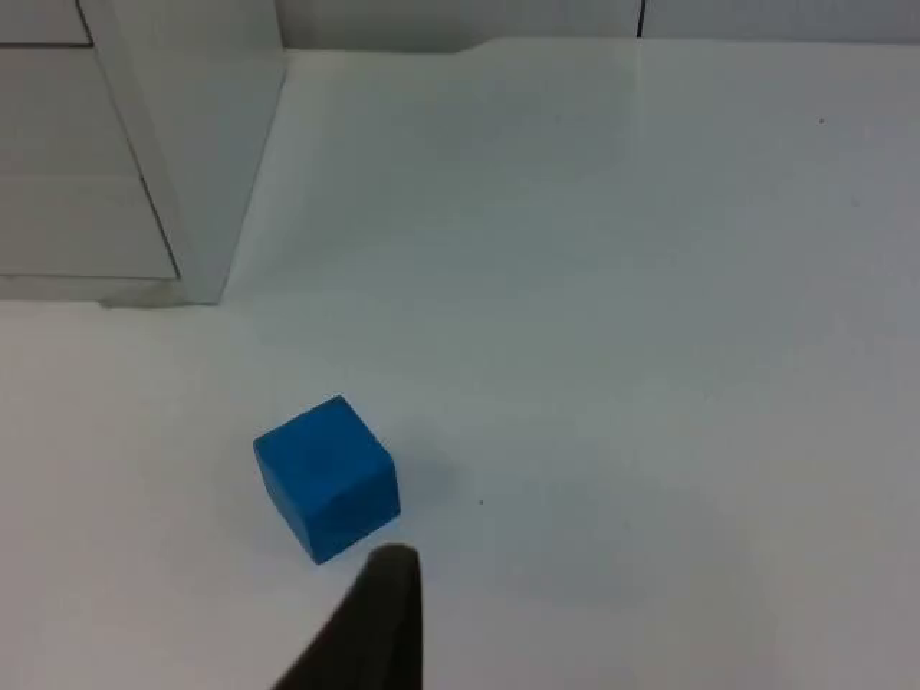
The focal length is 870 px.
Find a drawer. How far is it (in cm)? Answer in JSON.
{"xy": [78, 216], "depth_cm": 47.5}
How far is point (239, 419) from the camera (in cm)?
47.9
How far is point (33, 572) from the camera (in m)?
0.423
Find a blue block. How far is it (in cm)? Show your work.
Location: (327, 470)
Opposite edges: (294, 419), (366, 533)
Span in pixels = √((366 − 294)² + (533 − 419)²) = 135 px
Real span ≈ 6.6 cm
Distance from the camera = focal length × real span ÷ span in pixels = 870 × 6.6 ÷ 135 = 42.5 cm
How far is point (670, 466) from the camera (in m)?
0.456
